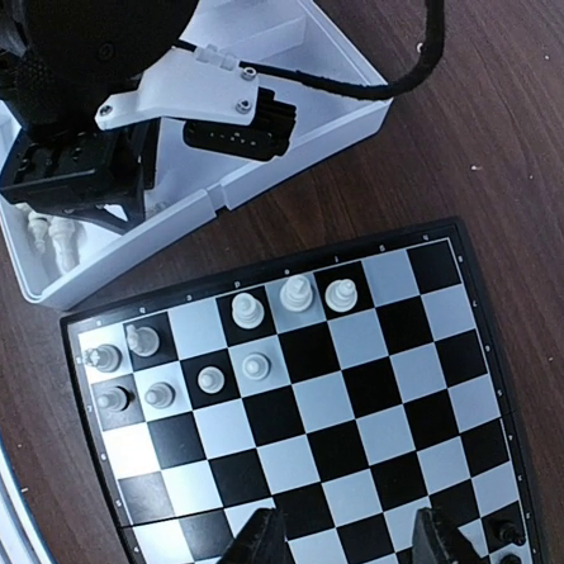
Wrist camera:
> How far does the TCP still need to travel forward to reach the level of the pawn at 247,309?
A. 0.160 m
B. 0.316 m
A.
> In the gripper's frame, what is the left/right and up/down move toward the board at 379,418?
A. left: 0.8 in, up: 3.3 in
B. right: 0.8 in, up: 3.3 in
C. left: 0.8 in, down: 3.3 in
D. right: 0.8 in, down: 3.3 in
D.
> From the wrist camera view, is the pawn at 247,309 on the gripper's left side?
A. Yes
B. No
A.
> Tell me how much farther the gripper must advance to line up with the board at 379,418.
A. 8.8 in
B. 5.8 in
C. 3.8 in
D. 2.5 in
B.
